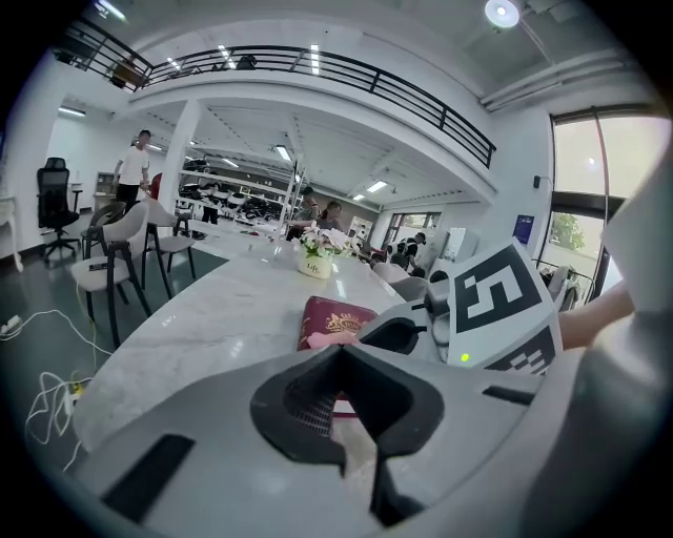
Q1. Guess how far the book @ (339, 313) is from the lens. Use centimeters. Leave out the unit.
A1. 30.6

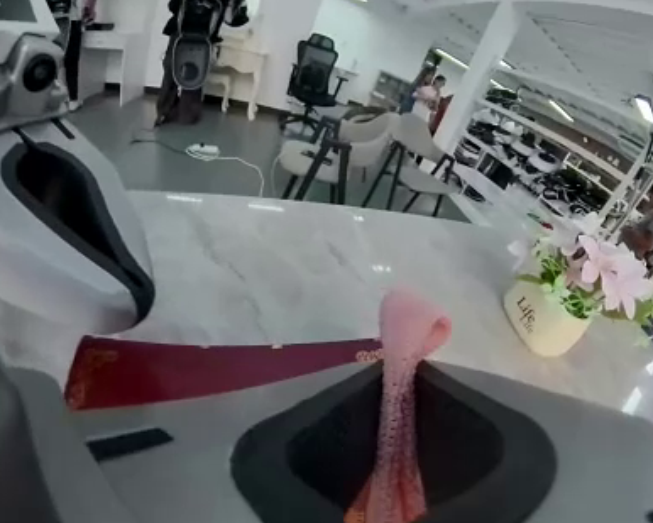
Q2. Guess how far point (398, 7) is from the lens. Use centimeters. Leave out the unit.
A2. 307.0

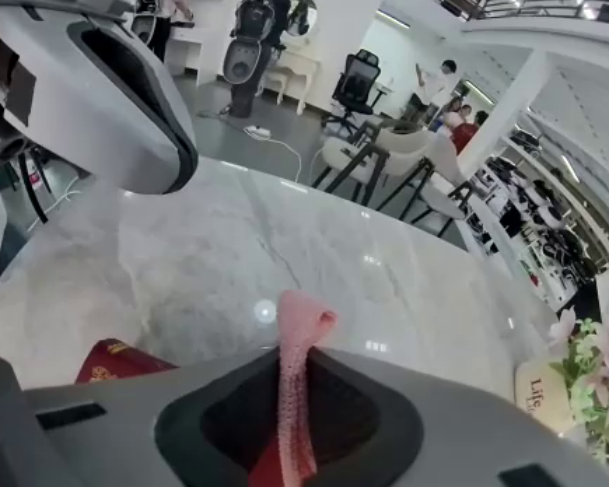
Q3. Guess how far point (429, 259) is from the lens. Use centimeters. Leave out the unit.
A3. 29.6

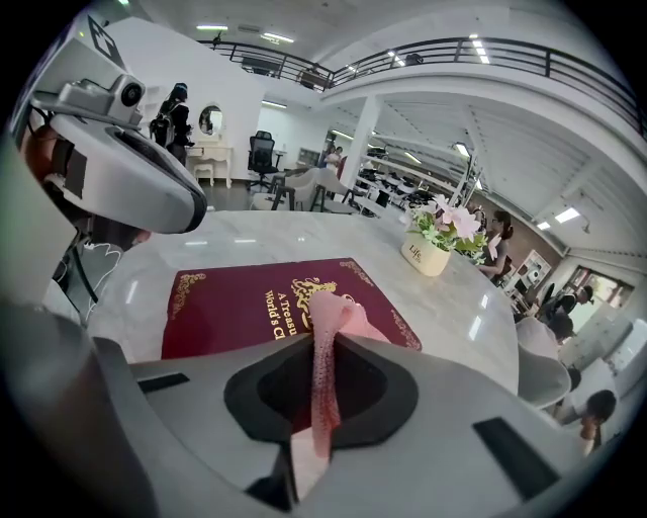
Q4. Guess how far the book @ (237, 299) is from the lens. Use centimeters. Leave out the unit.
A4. 12.3

